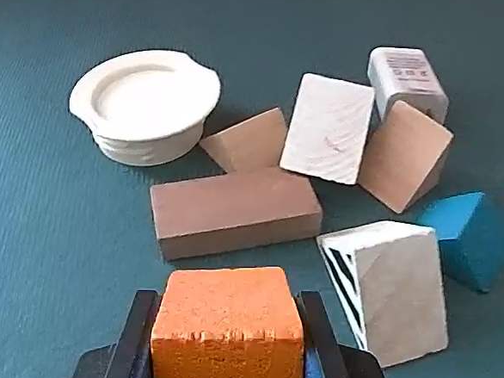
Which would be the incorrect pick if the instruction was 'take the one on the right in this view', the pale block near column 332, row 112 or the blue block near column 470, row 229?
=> The pale block
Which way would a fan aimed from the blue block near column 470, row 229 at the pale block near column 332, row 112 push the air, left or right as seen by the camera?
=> Left
